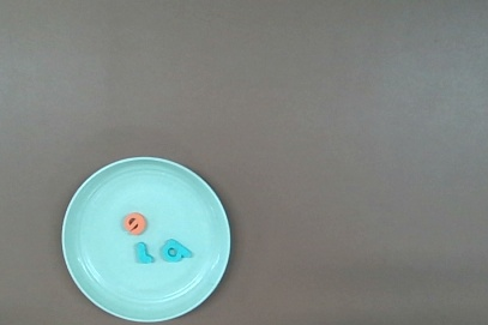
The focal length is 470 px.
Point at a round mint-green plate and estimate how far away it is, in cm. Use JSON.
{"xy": [97, 268], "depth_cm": 56.9}
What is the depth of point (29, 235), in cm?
57.3
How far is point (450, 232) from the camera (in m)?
0.560
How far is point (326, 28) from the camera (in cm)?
52.5
